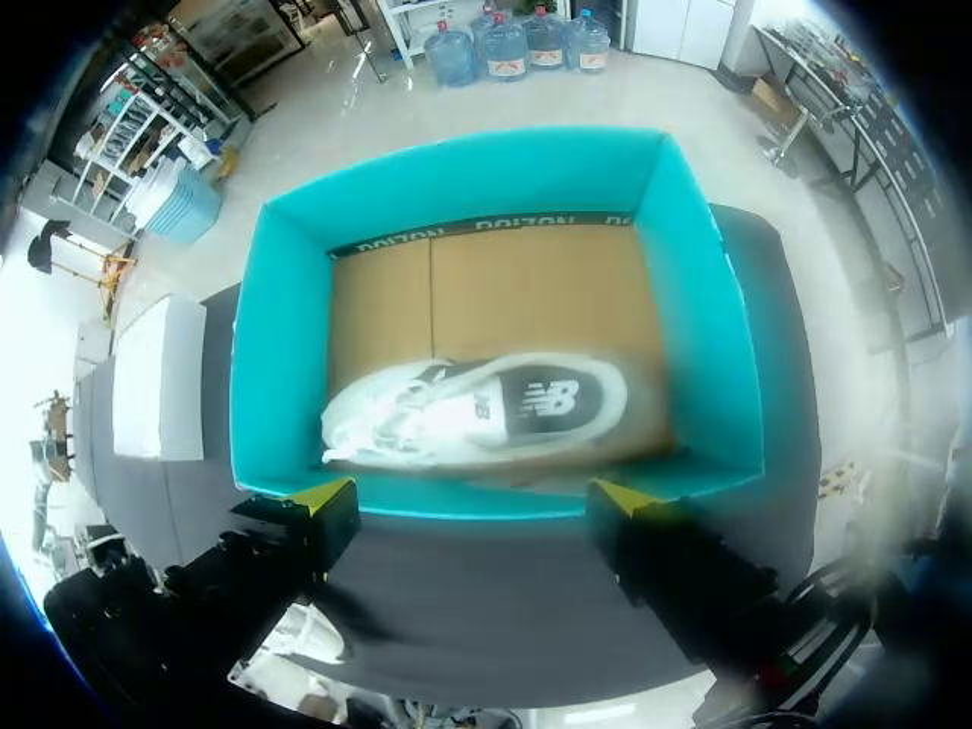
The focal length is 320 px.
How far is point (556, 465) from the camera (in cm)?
30.4
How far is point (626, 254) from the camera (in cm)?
32.5
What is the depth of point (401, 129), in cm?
142.8
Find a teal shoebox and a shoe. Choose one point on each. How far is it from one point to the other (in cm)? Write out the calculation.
Teal shoebox: pixel (596, 173), depth: about 25.4 cm
Shoe: pixel (430, 413), depth: about 24.4 cm
Difference in the image plane: about 27.0 cm
Depth difference = 25.4 - 24.4 = 1.0 cm
Straight-line distance = sqrt(difference in the image plane^2 + depth difference^2) = sqrt(27.0^2 + 1.0^2) = 27.0 cm
